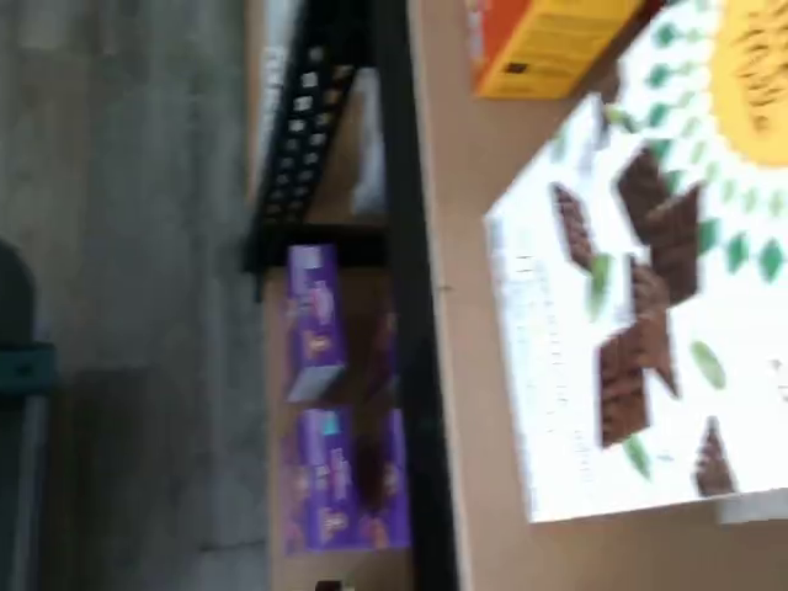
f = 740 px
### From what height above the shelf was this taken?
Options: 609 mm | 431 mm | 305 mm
305 mm

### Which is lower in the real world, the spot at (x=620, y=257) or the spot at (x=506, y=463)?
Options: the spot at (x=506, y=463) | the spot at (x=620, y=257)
the spot at (x=506, y=463)

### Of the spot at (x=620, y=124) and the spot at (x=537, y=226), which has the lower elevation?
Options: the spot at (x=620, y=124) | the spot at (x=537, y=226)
the spot at (x=537, y=226)

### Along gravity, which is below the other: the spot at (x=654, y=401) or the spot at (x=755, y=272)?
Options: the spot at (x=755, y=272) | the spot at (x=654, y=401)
the spot at (x=654, y=401)

